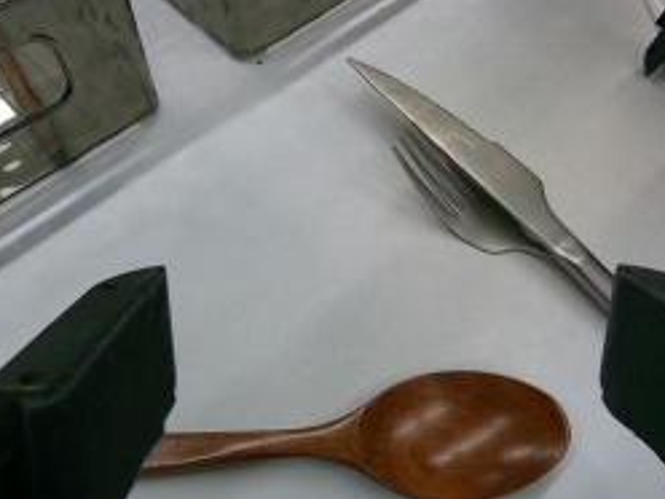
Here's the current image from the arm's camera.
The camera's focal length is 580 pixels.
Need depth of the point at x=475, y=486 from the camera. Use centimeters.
17.7cm.
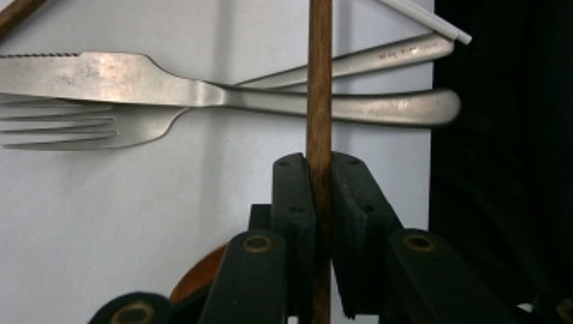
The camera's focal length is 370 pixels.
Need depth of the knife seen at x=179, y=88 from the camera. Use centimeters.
15.1cm.
